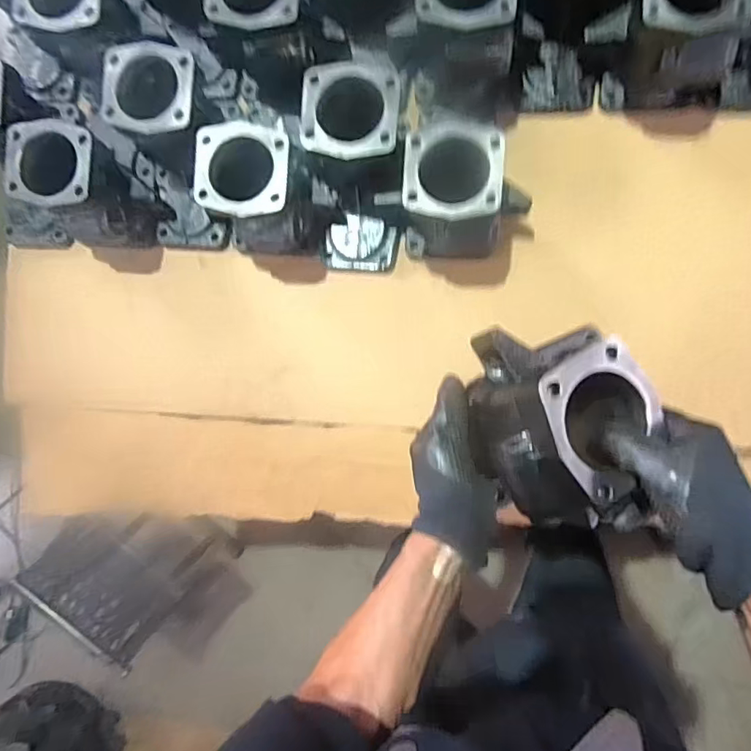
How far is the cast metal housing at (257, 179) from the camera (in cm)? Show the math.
Edge pixels: (256, 121), (256, 254)
Actual span ≈ 15.7 cm
Span in pixels = 254 - 121 = 133 px
Focal length ≈ 520 px
Distance = focal length · actual span / span in pixels = 520 · 15.7 / 133 = 61.4 cm
